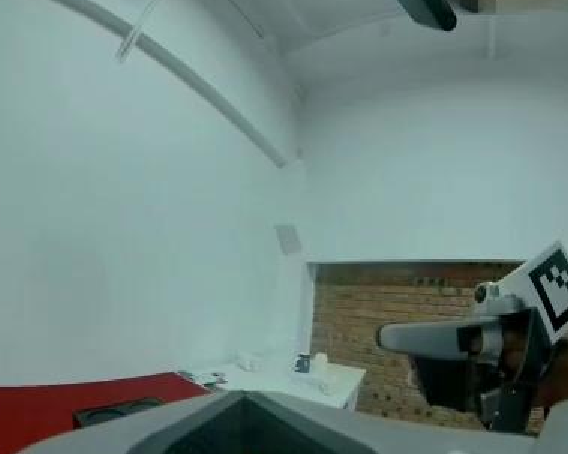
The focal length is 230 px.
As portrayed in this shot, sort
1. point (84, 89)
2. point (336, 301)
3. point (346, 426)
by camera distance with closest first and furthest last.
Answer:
point (346, 426)
point (84, 89)
point (336, 301)

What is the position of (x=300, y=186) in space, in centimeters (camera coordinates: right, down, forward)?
(16.0, -38.8, 222.0)

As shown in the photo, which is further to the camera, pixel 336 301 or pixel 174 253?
pixel 336 301

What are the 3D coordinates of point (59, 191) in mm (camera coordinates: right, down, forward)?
(-746, -168, 558)

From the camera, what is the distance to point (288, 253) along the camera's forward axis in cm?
196.8

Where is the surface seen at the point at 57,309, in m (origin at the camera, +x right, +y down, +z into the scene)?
(-0.723, 0.232, 0.473)

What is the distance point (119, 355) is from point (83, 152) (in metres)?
0.799

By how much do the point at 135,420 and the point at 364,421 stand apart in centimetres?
8.8

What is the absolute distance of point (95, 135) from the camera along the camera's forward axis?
70.0 cm

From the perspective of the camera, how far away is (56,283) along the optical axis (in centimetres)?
49.1

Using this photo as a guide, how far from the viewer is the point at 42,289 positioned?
0.448 m

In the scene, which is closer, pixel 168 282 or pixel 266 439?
pixel 266 439

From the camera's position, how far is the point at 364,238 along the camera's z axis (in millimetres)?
1815

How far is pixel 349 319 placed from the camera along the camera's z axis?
184.0cm

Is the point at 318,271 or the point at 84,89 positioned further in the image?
the point at 318,271

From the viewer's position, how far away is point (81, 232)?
60.4cm

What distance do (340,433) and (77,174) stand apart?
3.217ft

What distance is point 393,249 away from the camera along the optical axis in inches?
66.20

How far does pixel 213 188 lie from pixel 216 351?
925 mm

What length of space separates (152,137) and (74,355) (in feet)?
3.201

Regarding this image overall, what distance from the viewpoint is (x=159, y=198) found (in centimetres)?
92.7

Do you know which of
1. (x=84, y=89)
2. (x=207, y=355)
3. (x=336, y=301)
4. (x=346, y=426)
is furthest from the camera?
(x=336, y=301)

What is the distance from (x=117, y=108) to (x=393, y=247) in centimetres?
188.6
